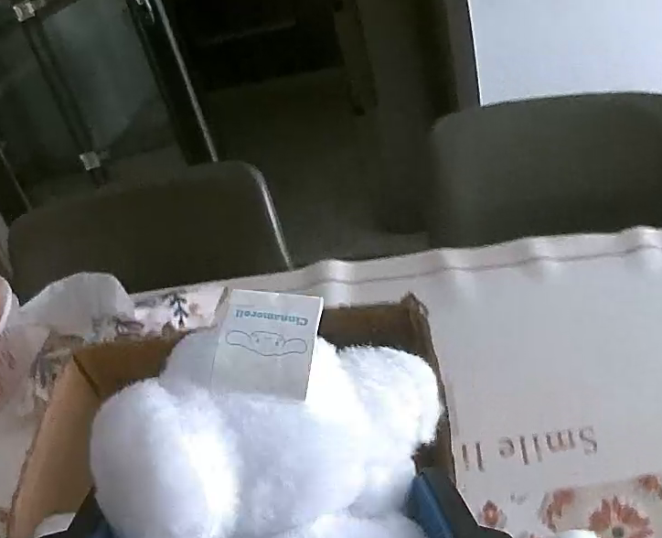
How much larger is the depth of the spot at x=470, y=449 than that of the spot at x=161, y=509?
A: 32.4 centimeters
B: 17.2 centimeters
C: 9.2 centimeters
A: 32.4 centimeters

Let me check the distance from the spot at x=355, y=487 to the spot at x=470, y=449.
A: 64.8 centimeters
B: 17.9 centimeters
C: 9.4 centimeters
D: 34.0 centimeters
D: 34.0 centimeters

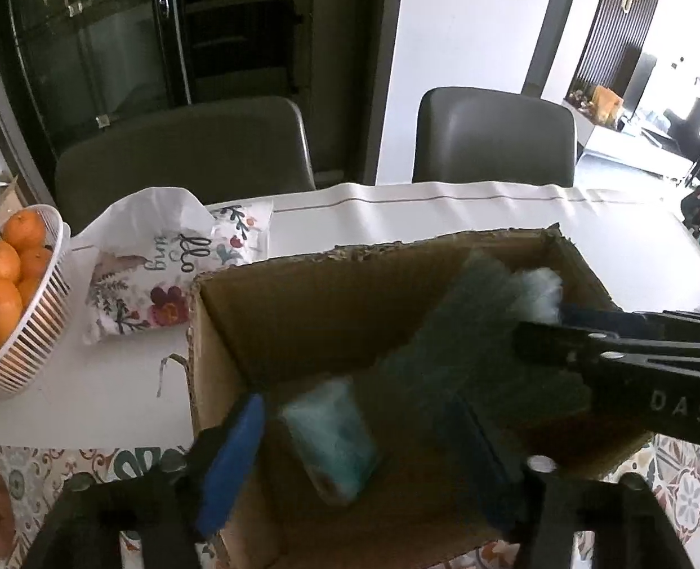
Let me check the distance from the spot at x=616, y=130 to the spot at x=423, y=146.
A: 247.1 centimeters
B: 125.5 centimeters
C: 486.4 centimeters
A: 247.1 centimeters

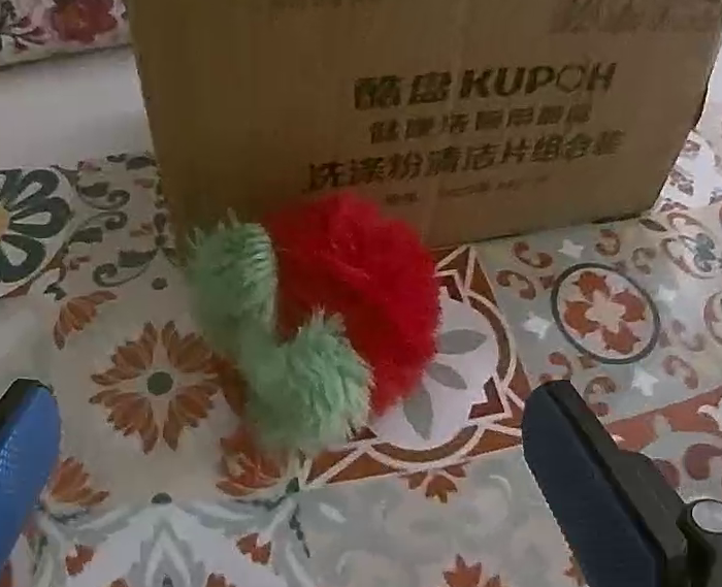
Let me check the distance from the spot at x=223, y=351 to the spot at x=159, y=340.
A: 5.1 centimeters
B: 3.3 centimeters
A: 5.1 centimeters

